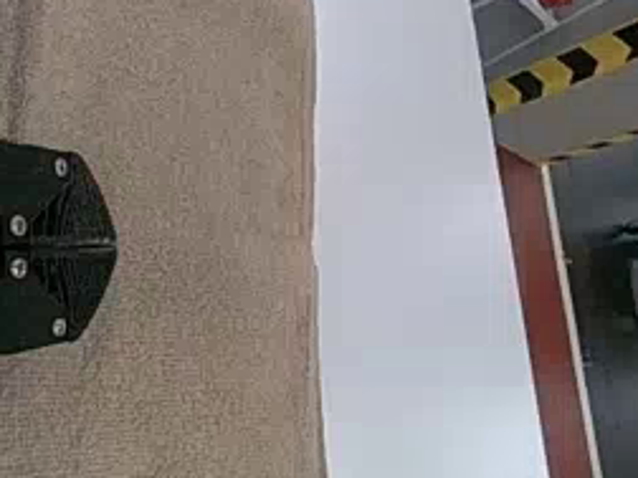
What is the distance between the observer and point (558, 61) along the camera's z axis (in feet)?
6.59

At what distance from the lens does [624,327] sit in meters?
3.43

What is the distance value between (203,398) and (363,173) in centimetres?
19.5

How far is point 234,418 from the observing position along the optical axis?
0.811 ft

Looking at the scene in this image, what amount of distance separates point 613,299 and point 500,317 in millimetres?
3376

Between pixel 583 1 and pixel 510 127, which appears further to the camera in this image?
pixel 510 127

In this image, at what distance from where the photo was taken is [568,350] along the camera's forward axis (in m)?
2.72

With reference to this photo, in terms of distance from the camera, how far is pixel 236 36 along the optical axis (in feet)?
0.98

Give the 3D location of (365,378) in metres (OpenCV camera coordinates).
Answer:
(0.027, 0.083, 0.328)

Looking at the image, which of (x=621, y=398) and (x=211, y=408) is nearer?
(x=211, y=408)

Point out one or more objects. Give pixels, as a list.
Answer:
- towel [186,196]

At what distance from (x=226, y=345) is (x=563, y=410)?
265.6 centimetres

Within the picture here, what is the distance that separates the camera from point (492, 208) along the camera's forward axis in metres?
0.50

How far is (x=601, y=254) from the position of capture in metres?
3.43

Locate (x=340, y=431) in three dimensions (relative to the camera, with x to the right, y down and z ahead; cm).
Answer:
(1.2, 10.6, 30.3)

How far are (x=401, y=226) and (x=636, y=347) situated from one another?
3.72m

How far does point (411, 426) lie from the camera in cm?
34.8

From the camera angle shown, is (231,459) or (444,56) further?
(444,56)
